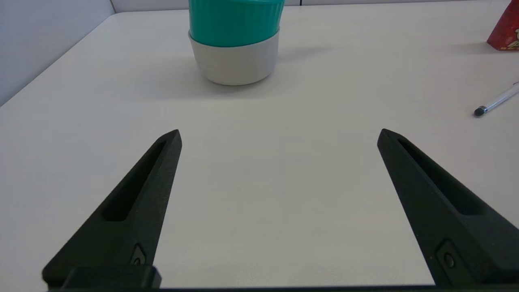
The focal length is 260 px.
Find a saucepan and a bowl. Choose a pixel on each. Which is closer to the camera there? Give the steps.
Saucepan: pixel (234, 22), depth: about 27.7 cm
Bowl: pixel (234, 62), depth: about 31.2 cm
Comparison: 27.7 < 31.2
Closer: saucepan
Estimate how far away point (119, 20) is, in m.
0.56
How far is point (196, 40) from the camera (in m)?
0.31
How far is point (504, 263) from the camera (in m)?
0.06
